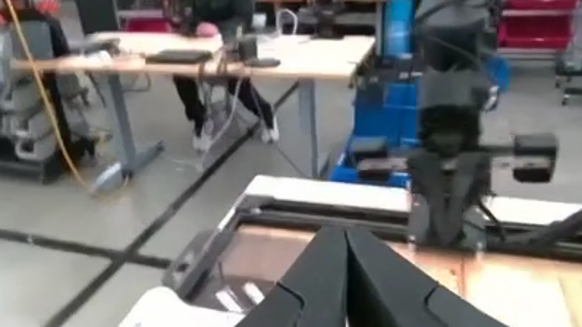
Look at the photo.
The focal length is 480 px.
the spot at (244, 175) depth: 2.9 m
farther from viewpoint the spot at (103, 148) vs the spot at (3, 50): The spot at (103, 148)
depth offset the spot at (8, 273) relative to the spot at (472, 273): 1.5 m
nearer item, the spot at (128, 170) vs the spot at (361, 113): The spot at (361, 113)
